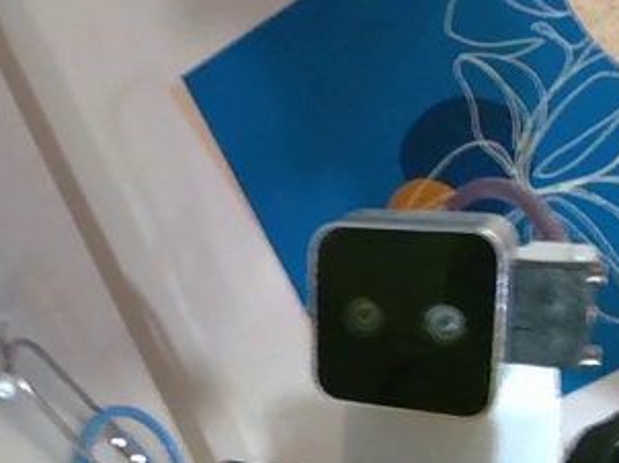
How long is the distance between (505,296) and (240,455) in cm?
59.9

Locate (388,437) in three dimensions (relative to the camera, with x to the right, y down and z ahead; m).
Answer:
(0.018, 0.048, 0.187)

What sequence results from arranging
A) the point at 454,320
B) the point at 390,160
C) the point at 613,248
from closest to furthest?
1. the point at 454,320
2. the point at 613,248
3. the point at 390,160

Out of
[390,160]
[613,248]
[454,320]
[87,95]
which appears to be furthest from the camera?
[87,95]

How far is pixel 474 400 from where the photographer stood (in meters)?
0.17

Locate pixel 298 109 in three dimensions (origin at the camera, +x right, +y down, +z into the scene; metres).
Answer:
(-0.011, -0.109, 0.742)

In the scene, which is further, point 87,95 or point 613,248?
point 87,95

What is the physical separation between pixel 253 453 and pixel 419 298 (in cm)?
58.7

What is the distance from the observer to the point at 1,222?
582 mm

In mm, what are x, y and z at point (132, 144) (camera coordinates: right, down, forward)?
(-171, -83, 774)

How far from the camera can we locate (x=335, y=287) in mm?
180

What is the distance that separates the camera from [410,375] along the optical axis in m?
0.18

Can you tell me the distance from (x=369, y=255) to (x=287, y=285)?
0.56m

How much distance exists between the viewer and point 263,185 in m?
0.74

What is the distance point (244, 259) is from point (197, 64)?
190 mm

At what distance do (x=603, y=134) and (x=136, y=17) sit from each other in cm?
43.9

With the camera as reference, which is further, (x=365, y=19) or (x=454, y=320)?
(x=365, y=19)

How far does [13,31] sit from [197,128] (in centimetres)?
22.2

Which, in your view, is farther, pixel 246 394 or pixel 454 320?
pixel 246 394

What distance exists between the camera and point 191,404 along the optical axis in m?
0.74

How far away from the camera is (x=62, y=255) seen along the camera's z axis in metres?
0.64

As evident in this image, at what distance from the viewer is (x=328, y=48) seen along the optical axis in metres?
0.74

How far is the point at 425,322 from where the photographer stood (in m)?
0.17
